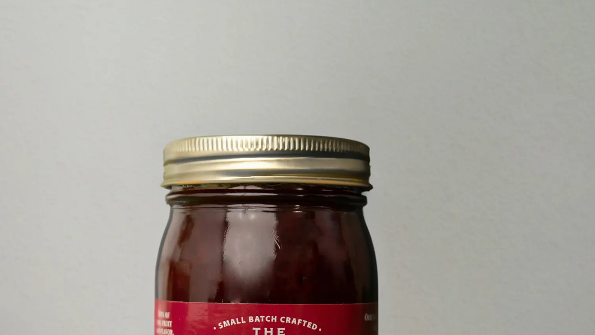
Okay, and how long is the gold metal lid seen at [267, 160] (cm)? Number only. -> 6.7
